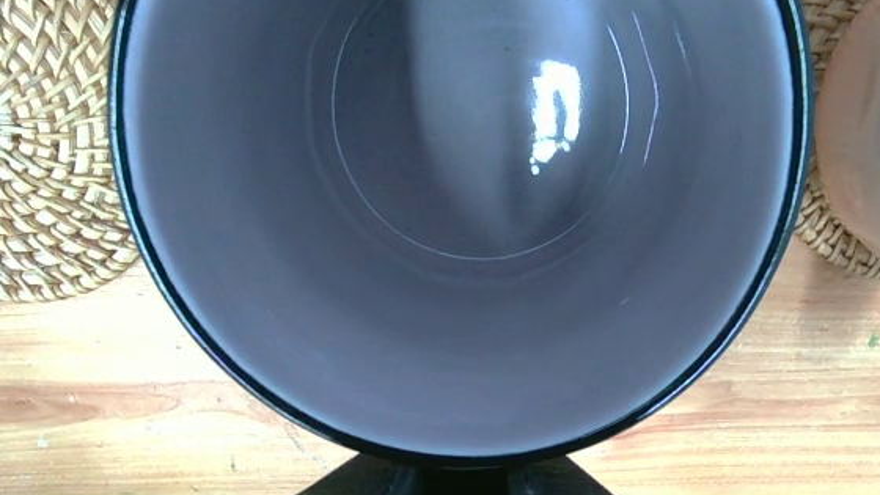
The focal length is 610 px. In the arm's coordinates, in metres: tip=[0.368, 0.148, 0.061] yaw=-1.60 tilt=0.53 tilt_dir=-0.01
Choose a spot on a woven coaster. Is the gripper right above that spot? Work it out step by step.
Woven coaster: pixel (68, 244)
Where the gripper would land: (471, 411)
Offset right in the image ≈ -0.118 m
Offset up in the image ≈ 0.033 m
Image right, in the arm's axes = (cos(yaw), sin(yaw)) = (cos(-1.60), sin(-1.60)) = (-0.029, -1.000)
Image up, in the arm's axes = (-sin(yaw), cos(yaw)) = (1.000, -0.029)
Move = offset right × image right + offset up × image up = -0.118 × (-0.029, -1.000) + 0.033 × (1.000, -0.029) = (0.036, 0.117) m
Target = tip + move = (0.368, 0.148) + (0.036, 0.117) = (0.404, 0.265) m
Length of the move = √(0.036² + 0.117²) = 0.122 m
Lined up (within 0.02 m)? 0.122 ≥ 0.02, so no
